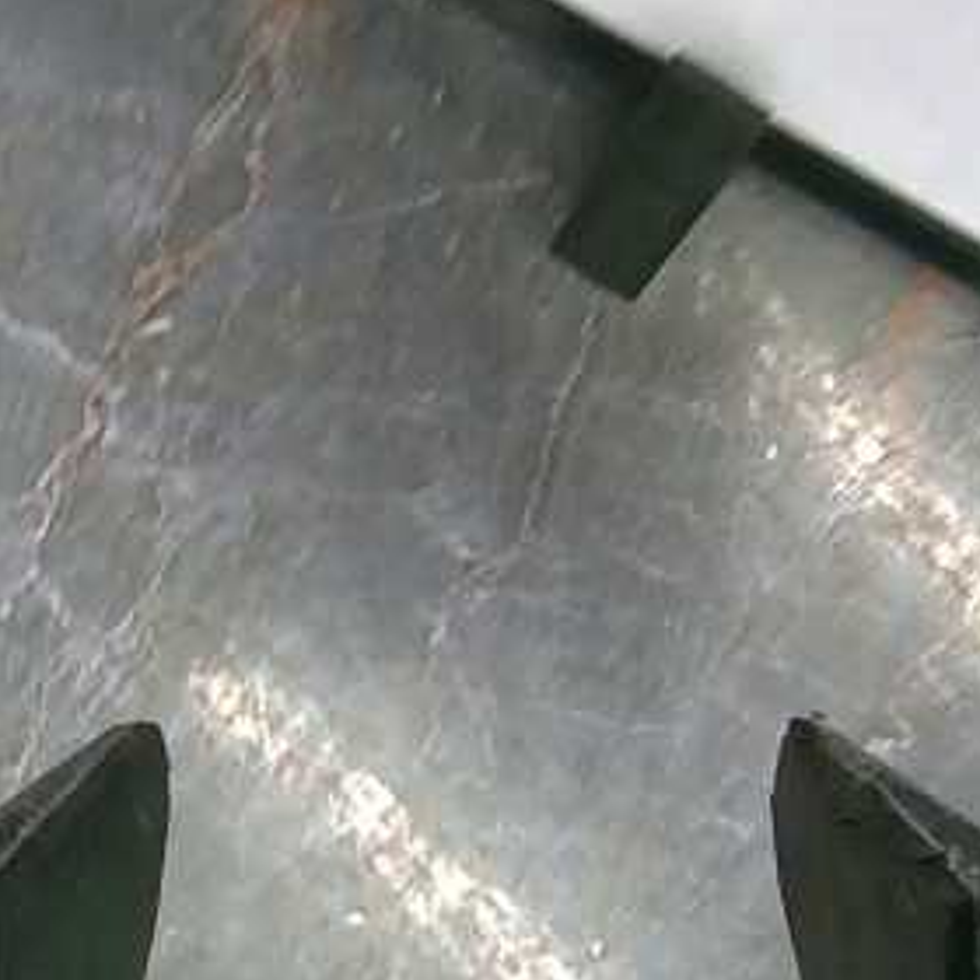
- Judging by the image, how wide do you think the black clip is?
- 1.4 centimetres
- the depth at the black clip?
A) 11.4 centimetres
B) 16.1 centimetres
C) 8.1 centimetres
- B)
